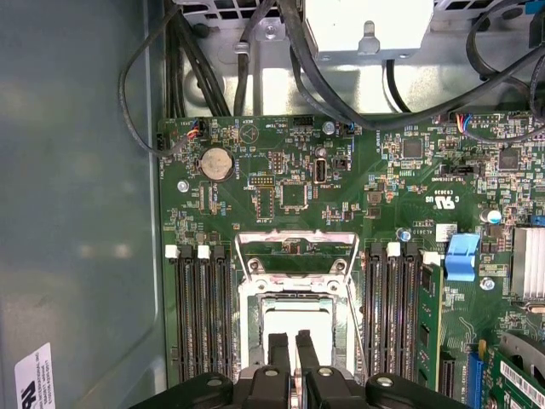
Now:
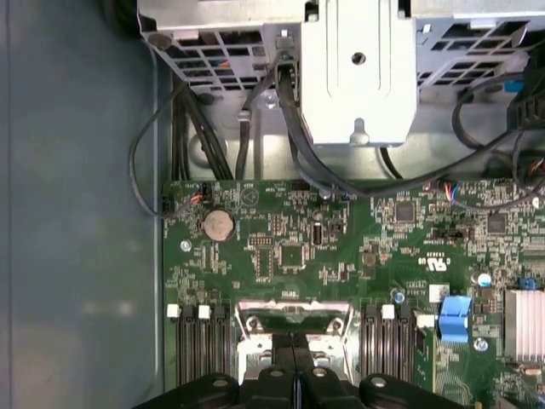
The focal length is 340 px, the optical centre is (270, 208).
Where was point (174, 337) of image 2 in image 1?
[174, 278]
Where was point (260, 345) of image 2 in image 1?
[261, 286]
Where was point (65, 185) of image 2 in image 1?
[47, 99]
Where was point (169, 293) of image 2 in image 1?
[166, 236]
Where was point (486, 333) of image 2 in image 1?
[493, 272]
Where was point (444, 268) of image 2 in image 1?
[452, 206]
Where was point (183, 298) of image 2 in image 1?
[182, 241]
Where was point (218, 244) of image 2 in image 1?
[216, 184]
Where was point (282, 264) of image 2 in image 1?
[283, 204]
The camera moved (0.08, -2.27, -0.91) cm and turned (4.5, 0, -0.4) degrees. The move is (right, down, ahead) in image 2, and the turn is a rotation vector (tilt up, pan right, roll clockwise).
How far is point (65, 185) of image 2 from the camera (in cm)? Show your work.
Match in image 1: (47, 99)
Lens distortion: small
Corrected for the turn = (47, 99) rotated by (-4.5, 0, 0.4) degrees = (53, 126)
Parallax in y = 126 - 185 = -59 px
Pixels from centre = 126 - 208 = -82 px
Depth = (focal length · move down - pixels from centre · move ahead) / parallax = (340 · (-2.27) - (-82) · (-0.91)) / (-59) = (-771.8 - 74.62) / (-59) = -846.42 / (-59) = 14.3 cm
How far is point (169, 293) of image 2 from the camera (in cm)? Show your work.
Match in image 1: (166, 236)
Lens distortion: small
Corrected for the turn = (166, 236) rotated by (-4.5, 0, 0.4) degrees = (165, 262)
Parallax in y = 262 - 293 = -31 px
Pixels from centre = 262 - 208 = 54 px
Depth = (focal length · move down - pixels from centre · move ahead) / parallax = (340 · (-2.27) - 54 · (-0.91)) / (-31) = (-771.8 - (-49.14)) / (-31) = -722.66 / (-31) = 23.3 cm
